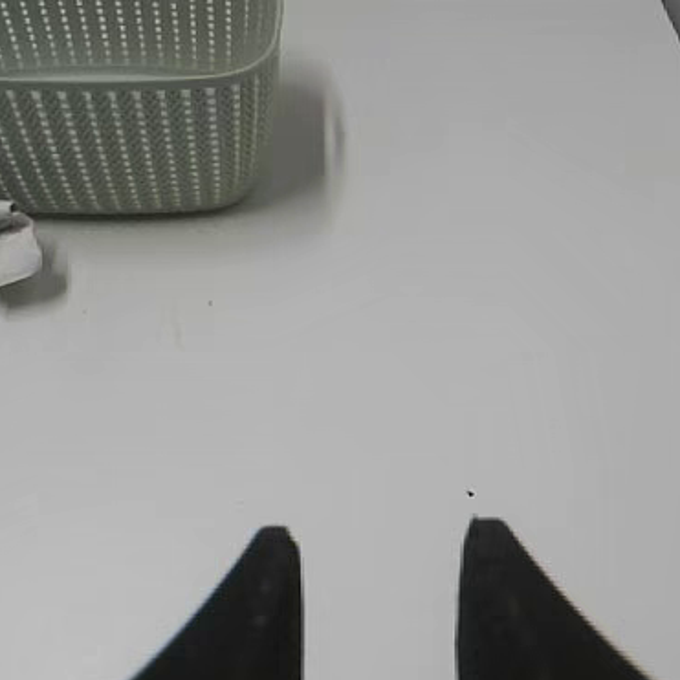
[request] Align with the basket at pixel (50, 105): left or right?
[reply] Left
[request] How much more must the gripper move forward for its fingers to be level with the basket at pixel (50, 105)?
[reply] 34.1 cm
